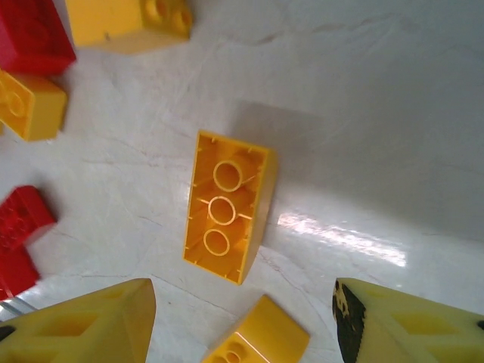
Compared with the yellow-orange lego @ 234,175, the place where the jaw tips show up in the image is lower.
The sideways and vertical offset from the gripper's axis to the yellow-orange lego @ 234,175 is 0.003 meters left and 0.020 meters up.
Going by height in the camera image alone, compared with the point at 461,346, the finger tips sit higher.
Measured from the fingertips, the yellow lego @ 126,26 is 0.106 meters away.
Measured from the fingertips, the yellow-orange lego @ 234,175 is 0.049 meters away.
